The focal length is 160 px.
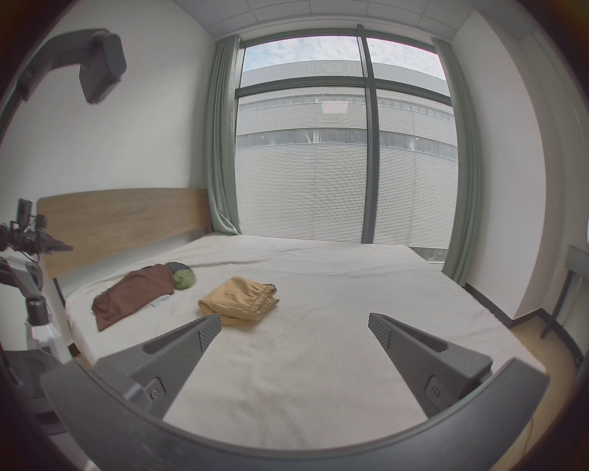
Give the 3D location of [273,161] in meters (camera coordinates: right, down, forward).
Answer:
(-0.200, -0.727, 1.456)

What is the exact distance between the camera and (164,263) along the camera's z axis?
31.23 inches

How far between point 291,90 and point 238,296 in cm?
190.1

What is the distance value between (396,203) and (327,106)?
1.154 meters

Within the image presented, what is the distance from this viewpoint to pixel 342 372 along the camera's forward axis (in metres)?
0.293

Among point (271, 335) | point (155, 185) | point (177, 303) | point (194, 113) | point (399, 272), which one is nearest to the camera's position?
point (271, 335)

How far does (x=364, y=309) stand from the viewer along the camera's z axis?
0.517 m

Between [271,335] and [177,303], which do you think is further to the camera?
[177,303]

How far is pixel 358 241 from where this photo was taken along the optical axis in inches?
58.60

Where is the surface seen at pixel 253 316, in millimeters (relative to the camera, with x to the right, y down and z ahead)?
(-121, 242, 441)

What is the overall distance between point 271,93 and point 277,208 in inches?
49.59

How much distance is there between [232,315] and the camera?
446 millimetres

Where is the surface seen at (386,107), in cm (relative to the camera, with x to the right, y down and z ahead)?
(88.4, -122.5, 112.0)

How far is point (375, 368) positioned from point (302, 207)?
135.0cm

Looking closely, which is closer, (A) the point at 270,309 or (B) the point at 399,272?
(A) the point at 270,309

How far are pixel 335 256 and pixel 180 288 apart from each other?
35.94 inches

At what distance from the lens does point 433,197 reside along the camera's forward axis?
3.896 ft

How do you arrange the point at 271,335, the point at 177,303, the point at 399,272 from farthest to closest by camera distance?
1. the point at 399,272
2. the point at 177,303
3. the point at 271,335

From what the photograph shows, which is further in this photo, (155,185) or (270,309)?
(155,185)

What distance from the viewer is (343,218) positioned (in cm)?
146.9

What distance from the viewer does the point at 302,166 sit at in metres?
1.430

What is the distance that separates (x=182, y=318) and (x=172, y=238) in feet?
3.130

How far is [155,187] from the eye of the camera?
0.945 meters
